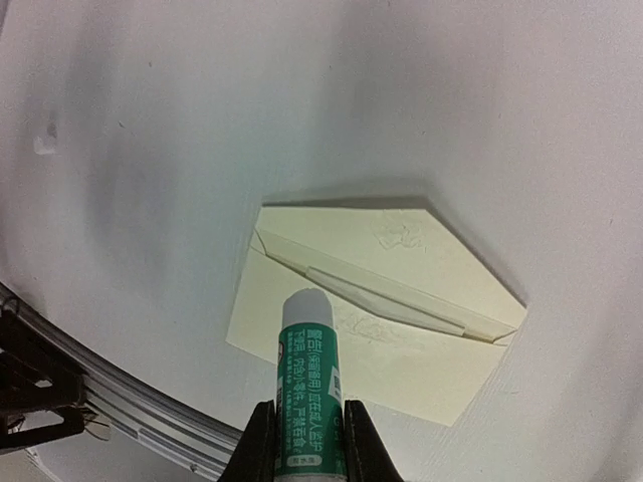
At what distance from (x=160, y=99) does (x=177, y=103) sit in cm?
1.9

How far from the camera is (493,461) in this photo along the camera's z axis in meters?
0.266

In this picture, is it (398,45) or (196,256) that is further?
(196,256)

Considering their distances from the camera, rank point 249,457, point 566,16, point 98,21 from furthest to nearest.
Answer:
point 98,21 → point 566,16 → point 249,457

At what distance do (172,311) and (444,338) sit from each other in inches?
9.54

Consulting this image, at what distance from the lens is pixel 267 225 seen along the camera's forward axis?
260 millimetres

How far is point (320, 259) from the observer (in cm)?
25.7

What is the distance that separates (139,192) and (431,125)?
0.249 metres

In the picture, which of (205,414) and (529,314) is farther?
(205,414)

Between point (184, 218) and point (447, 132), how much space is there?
216 millimetres

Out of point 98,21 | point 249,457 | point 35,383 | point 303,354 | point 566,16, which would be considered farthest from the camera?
point 35,383

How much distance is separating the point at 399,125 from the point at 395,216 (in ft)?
0.209

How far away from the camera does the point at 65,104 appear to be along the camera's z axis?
0.284 metres

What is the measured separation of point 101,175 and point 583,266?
43.0 centimetres

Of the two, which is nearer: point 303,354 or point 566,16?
point 303,354

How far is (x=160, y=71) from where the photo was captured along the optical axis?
252 millimetres

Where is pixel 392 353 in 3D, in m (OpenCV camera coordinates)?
(0.062, 0.089, 0.262)

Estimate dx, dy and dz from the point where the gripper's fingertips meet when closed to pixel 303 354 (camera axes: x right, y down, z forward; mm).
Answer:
(-2, -19, 4)

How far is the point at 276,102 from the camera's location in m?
0.237

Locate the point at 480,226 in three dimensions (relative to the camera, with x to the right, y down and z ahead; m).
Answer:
(0.117, -0.011, 0.224)

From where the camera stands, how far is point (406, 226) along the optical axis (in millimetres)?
237

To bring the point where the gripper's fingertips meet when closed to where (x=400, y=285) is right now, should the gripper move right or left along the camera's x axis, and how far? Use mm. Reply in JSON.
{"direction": "right", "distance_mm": 64}

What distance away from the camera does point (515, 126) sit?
20.2 cm

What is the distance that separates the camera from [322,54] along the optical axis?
22.2 centimetres

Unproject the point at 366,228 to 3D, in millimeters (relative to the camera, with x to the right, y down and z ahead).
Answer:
(37, -10, 244)

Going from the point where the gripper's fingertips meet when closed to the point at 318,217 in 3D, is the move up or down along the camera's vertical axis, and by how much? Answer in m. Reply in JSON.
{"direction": "up", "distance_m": 0.070}

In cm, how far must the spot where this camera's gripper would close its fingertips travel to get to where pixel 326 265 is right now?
16.8
